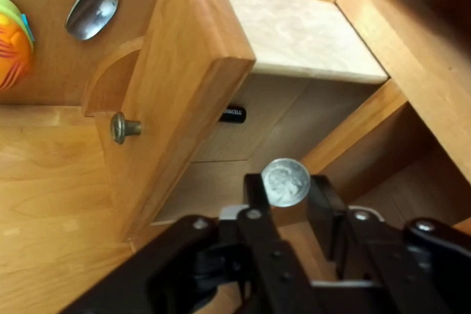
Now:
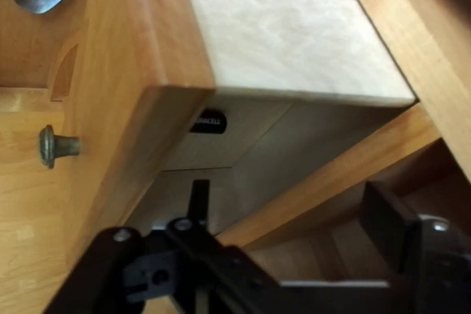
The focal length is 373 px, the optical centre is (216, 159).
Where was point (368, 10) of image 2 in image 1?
[349, 18]
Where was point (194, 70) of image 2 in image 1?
[242, 49]
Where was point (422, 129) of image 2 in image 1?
[394, 97]
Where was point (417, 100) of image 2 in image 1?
[389, 77]
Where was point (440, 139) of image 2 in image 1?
[407, 102]
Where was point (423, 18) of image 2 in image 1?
[388, 20]
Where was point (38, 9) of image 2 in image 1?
[84, 36]
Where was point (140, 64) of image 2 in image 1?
[208, 47]
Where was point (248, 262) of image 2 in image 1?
on the gripper
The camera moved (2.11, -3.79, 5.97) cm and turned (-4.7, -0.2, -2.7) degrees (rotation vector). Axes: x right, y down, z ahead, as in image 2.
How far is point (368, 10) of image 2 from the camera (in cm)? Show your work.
Same point in image 1: (349, 18)
Lens distortion: small
With the camera's turn undone = (349, 18) rotated by (4.7, 0.2, 2.7) degrees = (363, -12)
Parallax in y = -12 - 10 = -22 px
Pixels from centre = -12 - 159 = -171 px
Depth = (focal length * move down - pixels from centre * move ahead) / parallax = (373 * (-3.79) - (-171) * 5.97) / (-22) = (-1413.67 - (-1020.87)) / (-22) = -392.8 / (-22) = 17.9 cm
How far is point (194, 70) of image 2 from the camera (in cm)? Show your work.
Same point in image 1: (242, 49)
Lens distortion: small
With the camera's turn undone = (242, 49) rotated by (4.7, 0.2, 2.7) degrees = (250, 16)
Parallax in x = 250 - 194 = 56 px
Pixels from centre = 250 - 216 = 34 px
Depth = (focal length * move right - pixels from centre * move ahead) / parallax = (373 * 2.11 - 34 * 5.97) / 56 = (787.03 - 202.98) / 56 = 584.05 / 56 = 10.4 cm
